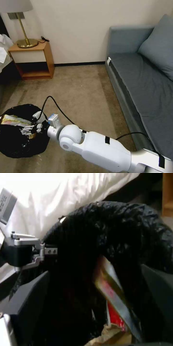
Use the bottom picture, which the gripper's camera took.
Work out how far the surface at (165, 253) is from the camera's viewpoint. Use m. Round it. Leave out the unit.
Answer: 0.14
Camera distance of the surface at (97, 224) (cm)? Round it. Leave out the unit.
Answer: 22
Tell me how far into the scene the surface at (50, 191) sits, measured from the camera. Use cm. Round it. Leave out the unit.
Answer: 51
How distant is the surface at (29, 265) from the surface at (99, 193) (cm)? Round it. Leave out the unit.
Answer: 54
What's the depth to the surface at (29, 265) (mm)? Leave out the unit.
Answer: 203
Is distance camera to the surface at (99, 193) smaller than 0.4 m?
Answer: Nope
